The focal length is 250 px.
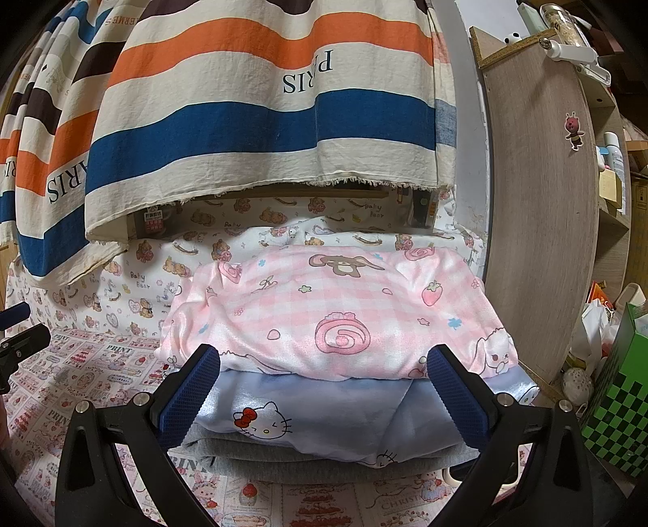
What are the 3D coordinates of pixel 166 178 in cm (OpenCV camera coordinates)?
(-17.9, -10.8, 22.6)

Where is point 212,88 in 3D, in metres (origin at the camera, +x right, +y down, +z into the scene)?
(-0.127, -0.210, 0.203)

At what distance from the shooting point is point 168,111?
20.1cm

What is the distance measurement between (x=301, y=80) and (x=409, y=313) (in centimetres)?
35.3

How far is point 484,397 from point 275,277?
15.7cm

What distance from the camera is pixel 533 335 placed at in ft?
0.828

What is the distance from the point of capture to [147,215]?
313 mm

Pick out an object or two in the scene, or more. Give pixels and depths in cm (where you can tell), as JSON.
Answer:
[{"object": "light blue Hello Kitty garment", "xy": [324, 418], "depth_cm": 11.5}, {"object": "wooden shelf panel", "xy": [543, 211]}, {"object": "green checked box", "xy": [620, 410]}]

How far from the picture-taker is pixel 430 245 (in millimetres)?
353

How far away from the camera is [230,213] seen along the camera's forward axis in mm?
405

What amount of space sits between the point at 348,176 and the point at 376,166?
1.33 inches

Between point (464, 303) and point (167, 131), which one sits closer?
point (464, 303)

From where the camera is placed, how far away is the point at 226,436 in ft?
0.437

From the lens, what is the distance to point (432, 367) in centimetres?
9.8

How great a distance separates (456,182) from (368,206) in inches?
7.48

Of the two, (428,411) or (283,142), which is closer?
(428,411)

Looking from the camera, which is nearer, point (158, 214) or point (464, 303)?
point (464, 303)

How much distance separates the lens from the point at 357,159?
0.257 metres
